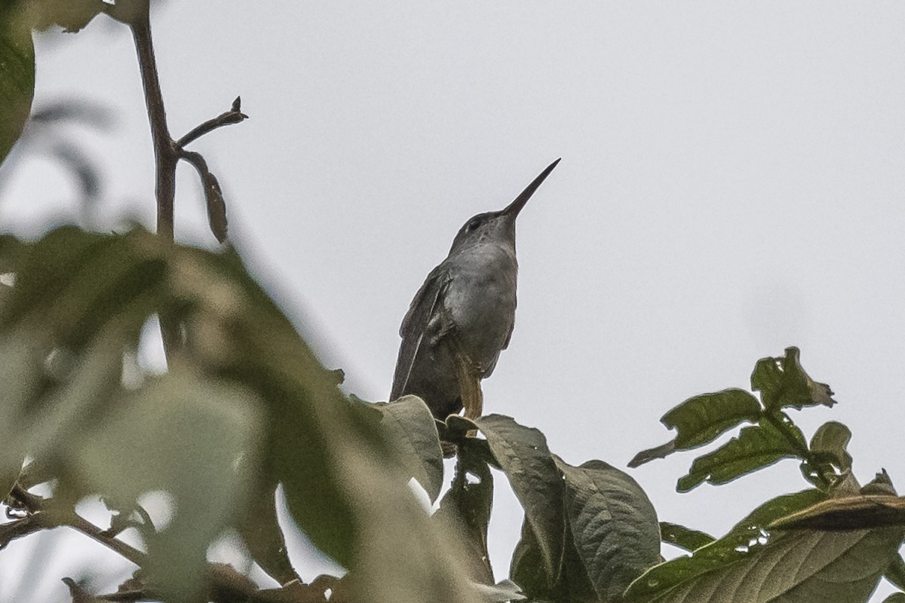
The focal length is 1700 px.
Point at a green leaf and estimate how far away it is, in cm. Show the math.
Location: (530, 482)
Edges: (501, 415), (556, 578)
Size in the image = sqrt((556 - 501)^2 + (578 - 415)^2) = 172 px
Real size: about 5.2 cm
Depth = focal length * real size / size in the image = 1700 * 5.2 / 172 = 51.4 cm
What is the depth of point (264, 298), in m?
0.41
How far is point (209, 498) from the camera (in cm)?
39.7
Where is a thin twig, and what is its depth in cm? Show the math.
Location: (63, 518)
Edges: (13, 494), (143, 554)
Size in the image = sqrt((143 - 13)^2 + (554 - 494)^2) = 143 px
Real size: about 3.7 cm
Depth = focal length * real size / size in the image = 1700 * 3.7 / 143 = 44.0 cm
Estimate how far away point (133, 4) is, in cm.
43.2
